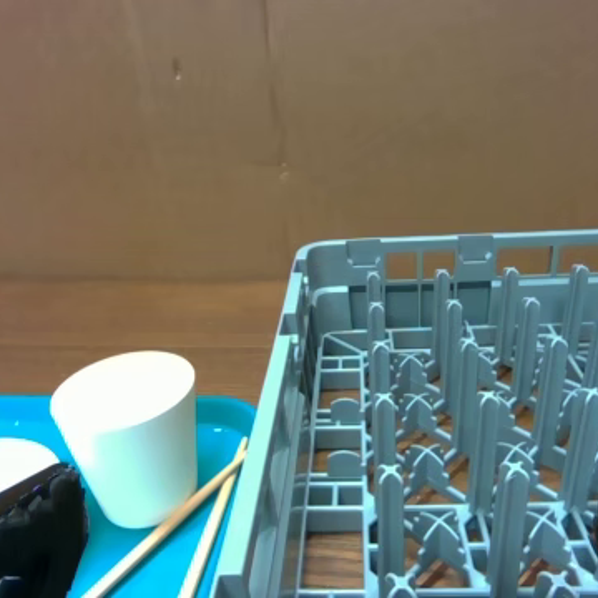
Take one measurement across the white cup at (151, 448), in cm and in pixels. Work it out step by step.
Physical span ≈ 9.9 cm
Opposite edges: (105, 358), (180, 504)
Span in pixels = sqrt((180 - 105)^2 + (504 - 358)^2) = 164 px
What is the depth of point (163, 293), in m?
0.64
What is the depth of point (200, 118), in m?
0.58
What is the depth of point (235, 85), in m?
0.56
